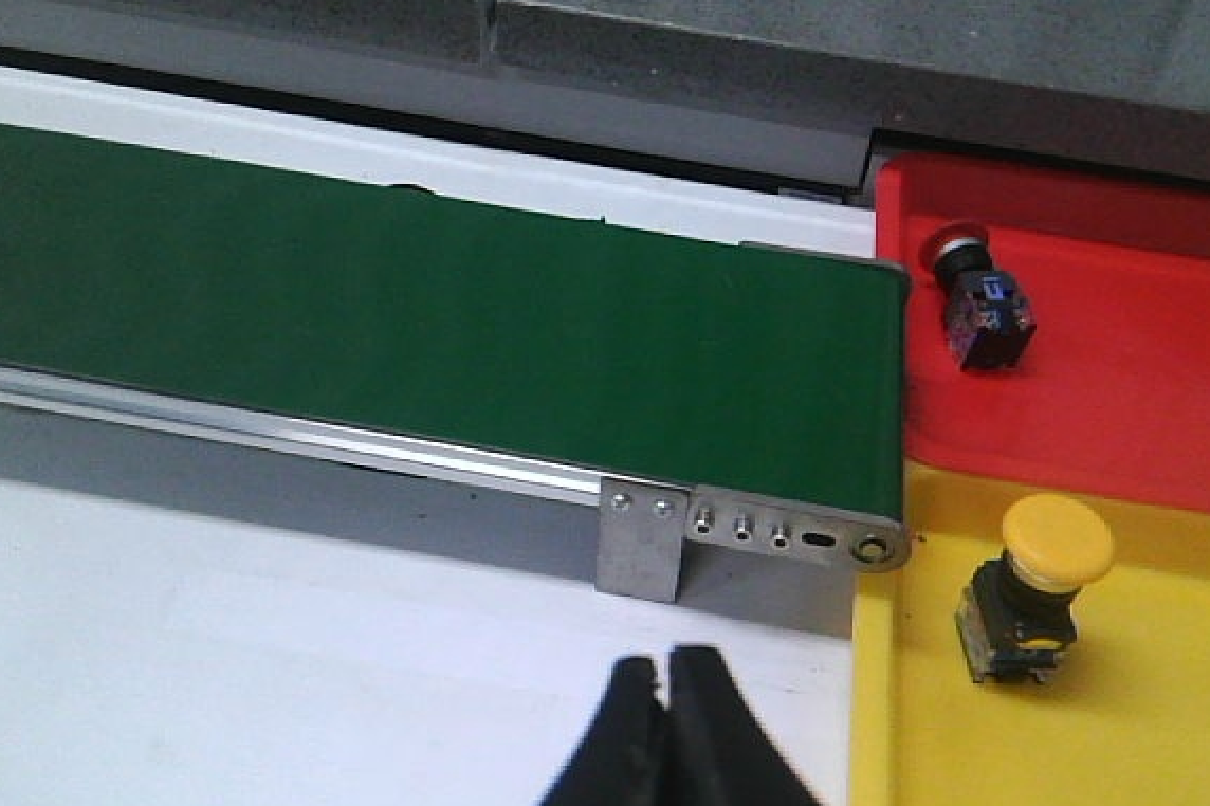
Please work out how wide the yellow-capped btn at [1014, 620] is.
Answer: roughly 38mm
Quick check: how far is the yellow button at [1060, 546] from the red tray at [1175, 379]?
Answer: Estimated: 228mm.
Please estimate the real-world length of the yellow-capped btn at [1014, 620], taking its longest visible dimension.
Answer: close to 76mm
What's the grasp width for the yellow button at [1060, 546]?
Answer: It measures about 36mm.
Which of the yellow button at [1060, 546] and the red tray is the camera farther from?
Answer: The red tray, it's more distant.
depth from camera for the yellow-capped btn at [1014, 620]
Answer: Roughly 379mm from the viewpoint.
